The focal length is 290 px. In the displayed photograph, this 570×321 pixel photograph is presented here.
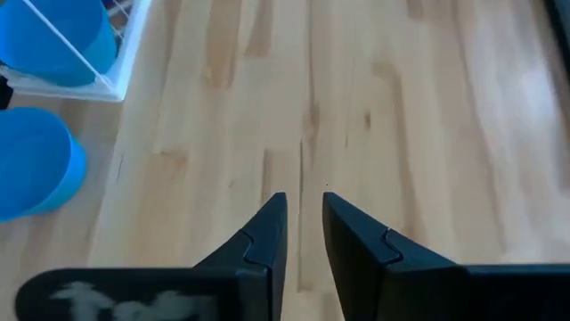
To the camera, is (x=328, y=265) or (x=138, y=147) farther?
(x=138, y=147)

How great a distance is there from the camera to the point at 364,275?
0.224 feet

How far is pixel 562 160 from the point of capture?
352mm

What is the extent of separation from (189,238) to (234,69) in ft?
0.711

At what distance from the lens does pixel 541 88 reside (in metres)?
0.382

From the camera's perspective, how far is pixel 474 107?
371 millimetres

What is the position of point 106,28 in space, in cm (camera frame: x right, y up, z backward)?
(-19.8, 14.7, -32.1)

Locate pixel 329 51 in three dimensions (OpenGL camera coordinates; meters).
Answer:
(0.063, 0.146, -0.391)

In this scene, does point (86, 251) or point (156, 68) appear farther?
point (156, 68)

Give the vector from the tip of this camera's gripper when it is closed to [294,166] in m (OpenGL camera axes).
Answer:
(0.002, 0.010, -0.231)

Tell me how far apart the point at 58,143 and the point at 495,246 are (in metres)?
0.503

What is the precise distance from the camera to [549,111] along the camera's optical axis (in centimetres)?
37.2

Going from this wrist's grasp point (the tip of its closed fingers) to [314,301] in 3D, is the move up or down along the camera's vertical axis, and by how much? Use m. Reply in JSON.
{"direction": "down", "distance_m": 0.128}

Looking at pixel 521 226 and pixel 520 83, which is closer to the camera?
pixel 521 226

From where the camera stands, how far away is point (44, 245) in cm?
30.5

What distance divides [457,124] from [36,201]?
19.68 inches

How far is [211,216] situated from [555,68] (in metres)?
0.493

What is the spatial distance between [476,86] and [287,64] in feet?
0.830

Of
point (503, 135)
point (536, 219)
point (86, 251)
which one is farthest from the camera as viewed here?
point (503, 135)

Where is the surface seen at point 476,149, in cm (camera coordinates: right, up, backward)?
(23.6, 1.2, -35.3)

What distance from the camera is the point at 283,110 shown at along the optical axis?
0.362m

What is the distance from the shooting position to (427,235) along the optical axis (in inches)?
12.61

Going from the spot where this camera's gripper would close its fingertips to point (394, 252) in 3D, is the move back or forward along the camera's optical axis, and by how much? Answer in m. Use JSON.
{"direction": "back", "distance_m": 0.046}

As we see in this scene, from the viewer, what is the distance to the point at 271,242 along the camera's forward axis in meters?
0.068

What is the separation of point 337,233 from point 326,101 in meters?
0.299

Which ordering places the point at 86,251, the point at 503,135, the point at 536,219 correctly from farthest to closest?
1. the point at 503,135
2. the point at 536,219
3. the point at 86,251

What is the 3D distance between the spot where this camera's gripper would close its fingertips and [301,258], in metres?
0.219
